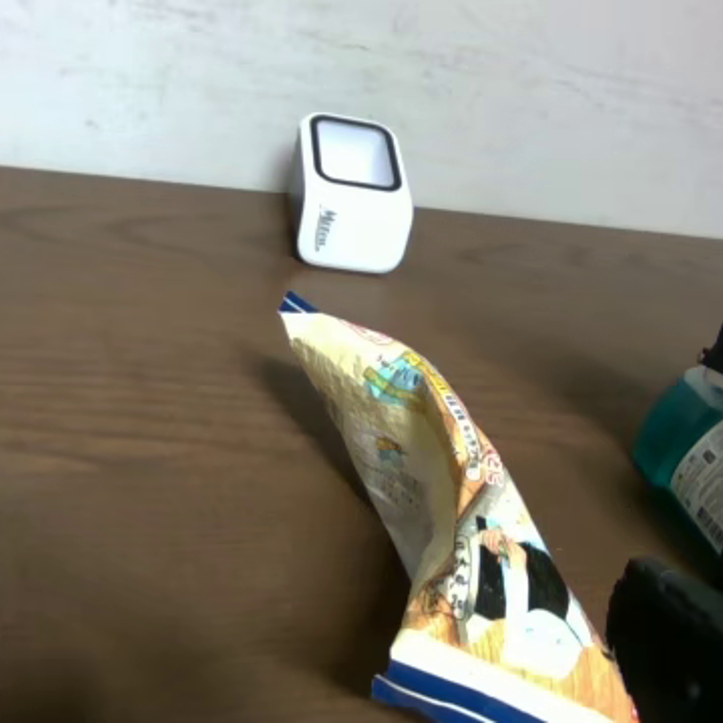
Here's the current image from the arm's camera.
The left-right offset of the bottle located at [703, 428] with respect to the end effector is 210 millimetres to the right.
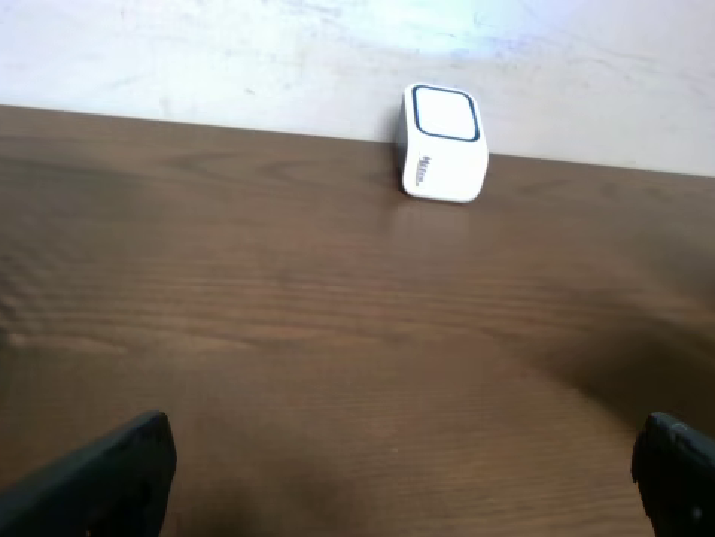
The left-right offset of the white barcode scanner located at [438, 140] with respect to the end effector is 38 millimetres to the right.
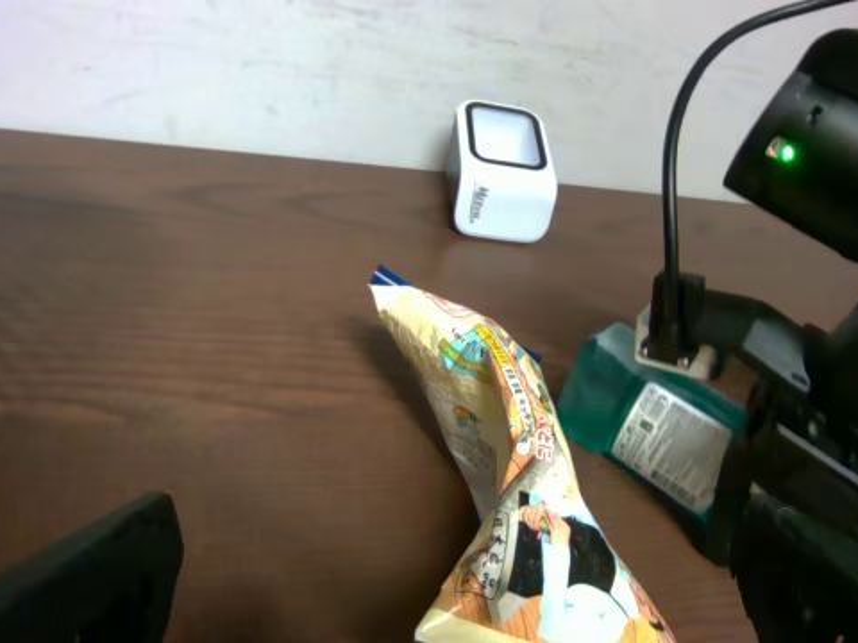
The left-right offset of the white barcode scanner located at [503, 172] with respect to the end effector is 42 millimetres to the right.
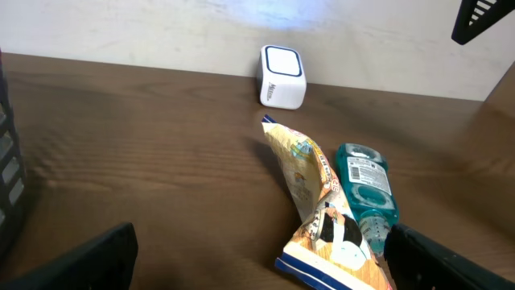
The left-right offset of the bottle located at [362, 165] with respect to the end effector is 145 millimetres to the right.
